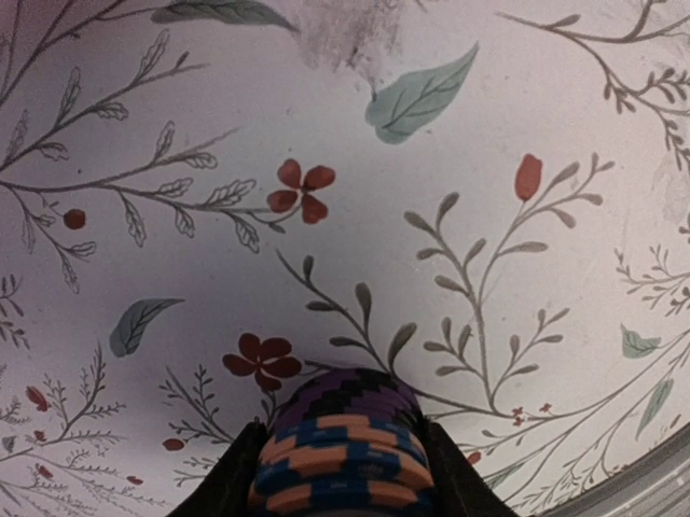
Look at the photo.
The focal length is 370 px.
Looking through the camera, the point at (433, 95) is about 0.074 metres away.
The real-world distance between the point at (433, 95) and the point at (504, 68) is approximately 0.019 metres.
The range from the camera to the point at (96, 302) is 0.087 metres.
